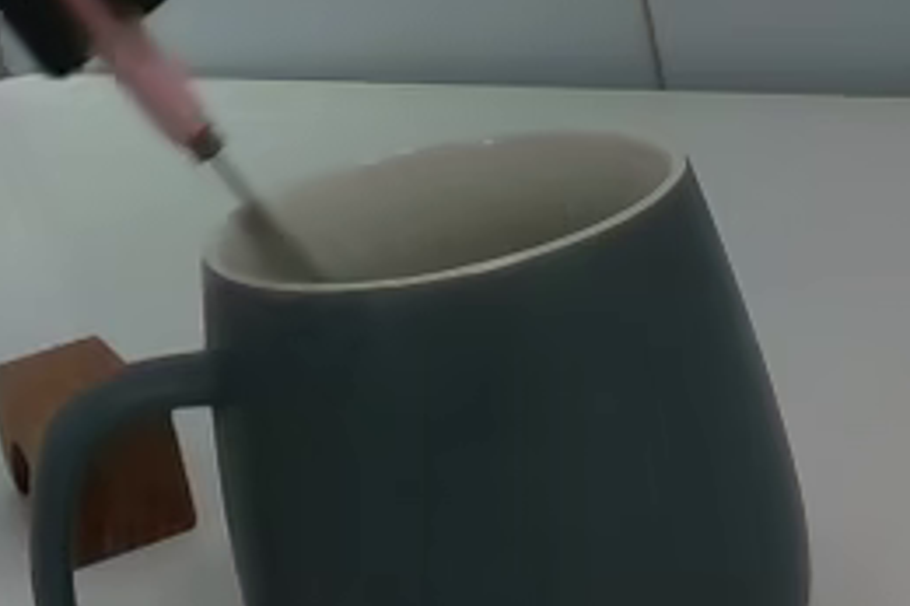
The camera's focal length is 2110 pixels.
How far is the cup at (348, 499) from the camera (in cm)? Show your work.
Real span ≈ 12.1 cm
Endpoints: (31, 544), (787, 439)
Span in pixels = √((787 − 31)² + (544 − 439)²) = 763 px
Distance from the camera = focal length × real span ÷ span in pixels = 2110 × 12.1 ÷ 763 = 33.5 cm
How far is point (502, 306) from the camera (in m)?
0.306
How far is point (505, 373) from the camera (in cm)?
30.8
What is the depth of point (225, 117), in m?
0.847
